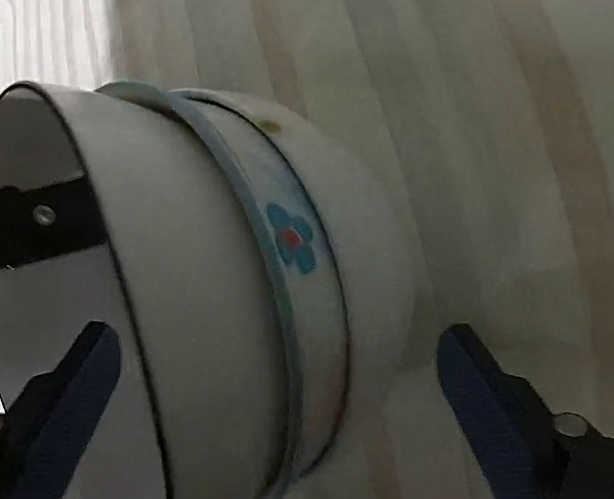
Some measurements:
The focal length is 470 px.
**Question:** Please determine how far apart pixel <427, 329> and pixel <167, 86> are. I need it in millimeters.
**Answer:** ~152 mm.

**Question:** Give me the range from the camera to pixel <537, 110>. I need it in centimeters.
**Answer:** ~10.3 cm.

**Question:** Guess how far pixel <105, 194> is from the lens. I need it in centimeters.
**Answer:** ~7.5 cm.

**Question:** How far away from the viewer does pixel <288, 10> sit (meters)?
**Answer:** ~0.146 m.

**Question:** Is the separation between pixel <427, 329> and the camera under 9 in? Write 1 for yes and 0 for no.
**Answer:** 1

